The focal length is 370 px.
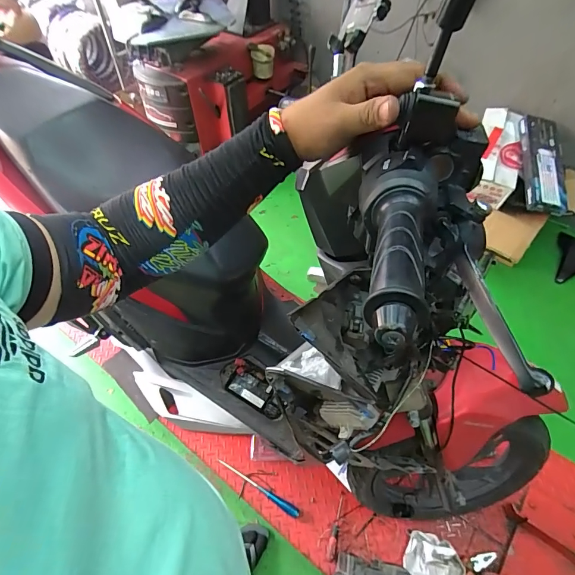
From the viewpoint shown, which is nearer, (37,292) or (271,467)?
(37,292)

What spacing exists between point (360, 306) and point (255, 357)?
0.616m

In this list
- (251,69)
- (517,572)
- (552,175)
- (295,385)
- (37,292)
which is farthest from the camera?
(251,69)

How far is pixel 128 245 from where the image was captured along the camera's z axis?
371 millimetres

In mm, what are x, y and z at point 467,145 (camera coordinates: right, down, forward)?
(145, -115, 308)

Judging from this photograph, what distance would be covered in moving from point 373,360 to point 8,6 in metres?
2.664

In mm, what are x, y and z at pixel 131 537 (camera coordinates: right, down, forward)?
(-94, 151, 218)

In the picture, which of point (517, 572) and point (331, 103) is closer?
point (331, 103)

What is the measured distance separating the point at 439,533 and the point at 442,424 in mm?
612

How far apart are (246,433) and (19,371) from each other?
1087 millimetres

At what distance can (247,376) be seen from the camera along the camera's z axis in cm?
104.3

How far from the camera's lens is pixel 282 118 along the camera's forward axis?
0.348m

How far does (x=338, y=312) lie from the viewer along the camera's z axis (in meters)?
0.472

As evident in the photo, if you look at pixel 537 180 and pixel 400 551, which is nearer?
pixel 400 551

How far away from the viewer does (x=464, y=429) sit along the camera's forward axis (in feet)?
2.181

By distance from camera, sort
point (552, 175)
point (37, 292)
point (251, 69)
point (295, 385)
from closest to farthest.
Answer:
1. point (37, 292)
2. point (295, 385)
3. point (552, 175)
4. point (251, 69)

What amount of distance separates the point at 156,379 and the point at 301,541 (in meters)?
0.674

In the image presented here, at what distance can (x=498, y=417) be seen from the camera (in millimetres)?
672

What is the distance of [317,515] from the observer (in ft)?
3.488

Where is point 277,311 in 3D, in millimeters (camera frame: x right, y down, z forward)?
(-32, 73, 1131)

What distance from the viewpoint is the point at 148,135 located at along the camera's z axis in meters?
0.920

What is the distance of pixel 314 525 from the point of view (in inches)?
41.22

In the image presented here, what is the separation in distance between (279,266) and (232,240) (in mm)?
1030
